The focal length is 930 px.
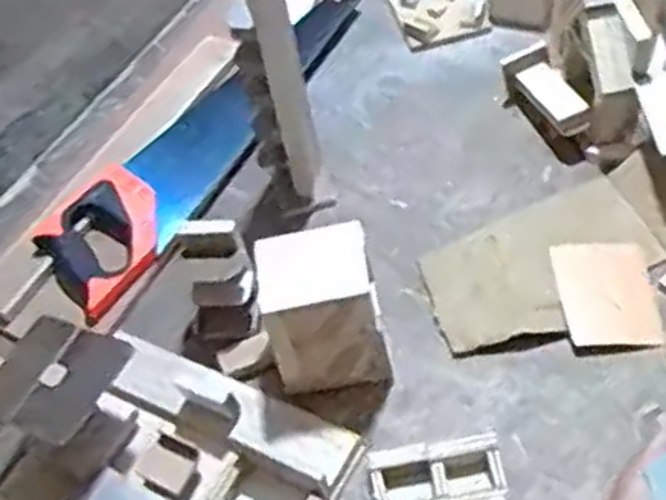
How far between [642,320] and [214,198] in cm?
48.2

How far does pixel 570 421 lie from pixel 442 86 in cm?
47.0

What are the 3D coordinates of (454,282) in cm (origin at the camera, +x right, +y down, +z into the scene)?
(12.2, 3.3, 92.0)

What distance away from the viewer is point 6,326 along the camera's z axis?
3.255 ft

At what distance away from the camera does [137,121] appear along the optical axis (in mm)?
1110

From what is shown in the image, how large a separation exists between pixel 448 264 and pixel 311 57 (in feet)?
1.263

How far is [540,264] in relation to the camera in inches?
35.87

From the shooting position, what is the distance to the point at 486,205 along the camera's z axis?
3.326 ft

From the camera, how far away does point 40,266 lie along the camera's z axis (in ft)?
3.310

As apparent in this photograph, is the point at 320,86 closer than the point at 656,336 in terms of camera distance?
No

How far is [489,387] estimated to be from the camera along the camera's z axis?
859mm

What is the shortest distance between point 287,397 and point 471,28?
1.812ft

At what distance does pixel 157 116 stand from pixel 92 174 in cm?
11.4

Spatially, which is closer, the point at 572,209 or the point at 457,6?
the point at 572,209

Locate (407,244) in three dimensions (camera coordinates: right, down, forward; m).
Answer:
(0.080, -0.006, 0.990)

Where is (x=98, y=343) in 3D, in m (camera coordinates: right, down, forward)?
(-0.202, 0.081, 0.820)

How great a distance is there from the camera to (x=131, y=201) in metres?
1.032

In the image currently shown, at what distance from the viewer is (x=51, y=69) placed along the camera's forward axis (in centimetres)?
246.9

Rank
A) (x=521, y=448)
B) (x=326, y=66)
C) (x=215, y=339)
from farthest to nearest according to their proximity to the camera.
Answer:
(x=326, y=66), (x=215, y=339), (x=521, y=448)

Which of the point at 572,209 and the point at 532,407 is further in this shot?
the point at 572,209

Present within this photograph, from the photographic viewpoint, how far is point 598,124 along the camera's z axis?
98.8cm

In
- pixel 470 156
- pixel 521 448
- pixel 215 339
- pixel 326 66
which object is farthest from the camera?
pixel 326 66

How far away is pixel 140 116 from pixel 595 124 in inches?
20.71
